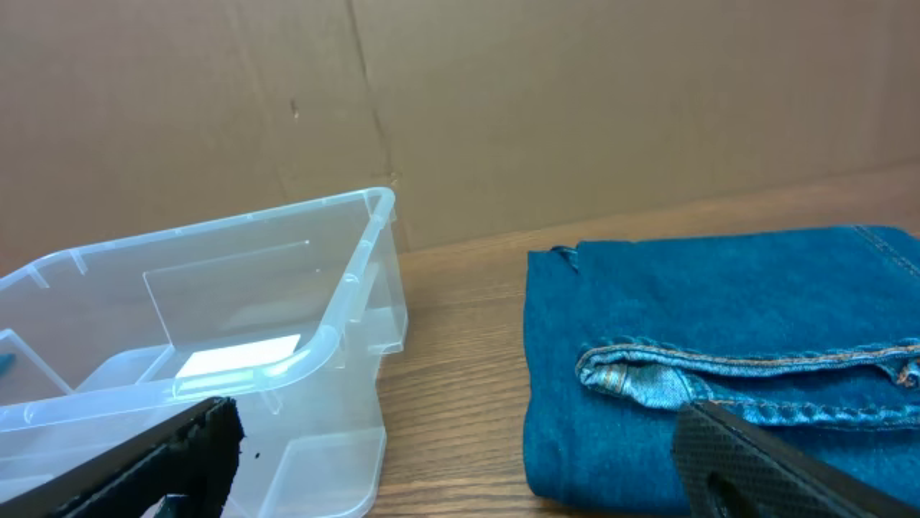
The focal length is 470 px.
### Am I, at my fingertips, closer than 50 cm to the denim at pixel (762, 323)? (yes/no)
yes

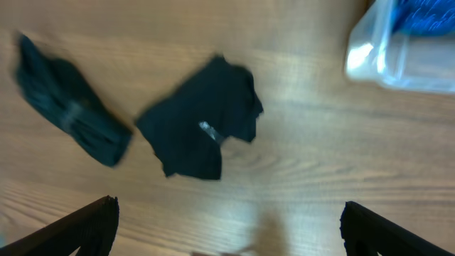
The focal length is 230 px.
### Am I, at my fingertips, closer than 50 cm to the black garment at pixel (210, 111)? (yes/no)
yes

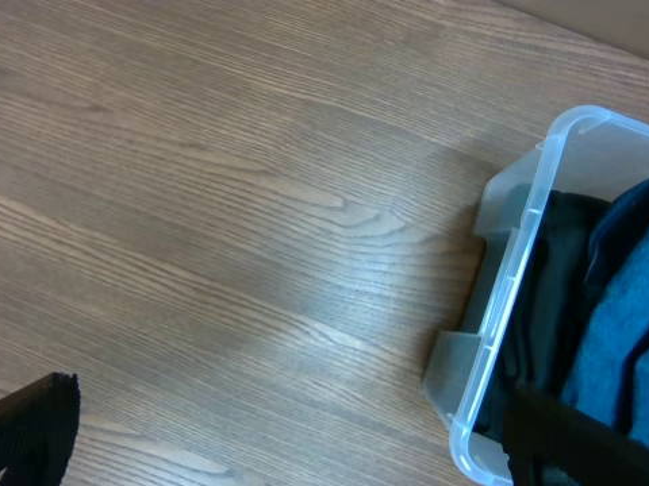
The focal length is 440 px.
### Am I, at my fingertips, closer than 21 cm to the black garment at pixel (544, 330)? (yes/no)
no

